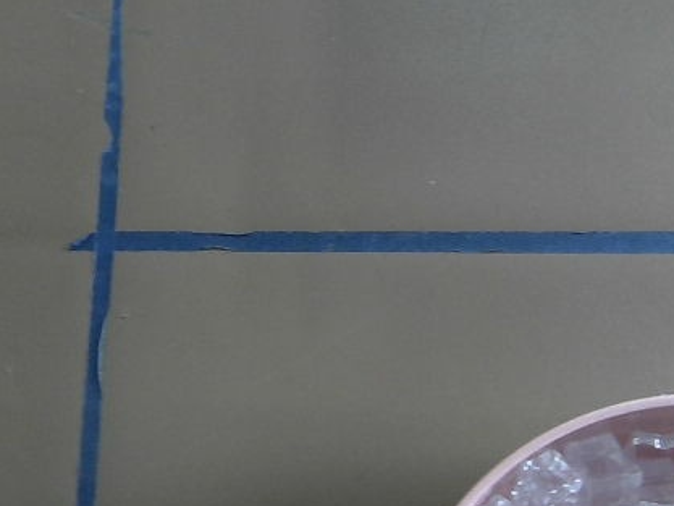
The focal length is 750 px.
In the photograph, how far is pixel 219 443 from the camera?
361mm

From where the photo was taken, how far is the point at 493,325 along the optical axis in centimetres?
34.4

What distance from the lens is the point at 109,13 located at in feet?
1.316

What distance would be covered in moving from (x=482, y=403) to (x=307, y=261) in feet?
0.352

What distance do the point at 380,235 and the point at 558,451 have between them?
0.134 metres

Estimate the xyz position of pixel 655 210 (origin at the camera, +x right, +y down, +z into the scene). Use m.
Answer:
(0.147, -0.020, 0.337)

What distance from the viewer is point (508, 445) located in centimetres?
33.5

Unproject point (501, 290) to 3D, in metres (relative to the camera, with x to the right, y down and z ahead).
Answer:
(0.077, 0.017, 0.345)

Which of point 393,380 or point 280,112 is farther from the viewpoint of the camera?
point 280,112

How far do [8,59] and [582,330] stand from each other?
323 millimetres

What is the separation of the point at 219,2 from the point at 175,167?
3.42 inches

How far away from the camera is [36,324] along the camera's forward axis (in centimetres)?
38.6

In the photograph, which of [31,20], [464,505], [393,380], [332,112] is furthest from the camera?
[31,20]

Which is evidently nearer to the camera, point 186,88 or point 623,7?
point 623,7

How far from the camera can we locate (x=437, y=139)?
360 mm

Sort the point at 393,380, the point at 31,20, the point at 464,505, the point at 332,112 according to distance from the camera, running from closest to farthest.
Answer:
the point at 464,505, the point at 393,380, the point at 332,112, the point at 31,20

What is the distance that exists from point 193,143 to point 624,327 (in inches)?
8.95

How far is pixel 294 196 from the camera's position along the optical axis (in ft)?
1.214

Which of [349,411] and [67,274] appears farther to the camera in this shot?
[67,274]

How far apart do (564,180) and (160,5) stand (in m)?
0.223

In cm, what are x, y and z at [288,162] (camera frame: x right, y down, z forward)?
(-2.4, -4.4, 37.3)

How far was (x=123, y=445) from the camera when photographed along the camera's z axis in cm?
37.0

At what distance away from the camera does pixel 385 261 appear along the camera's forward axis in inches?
14.07
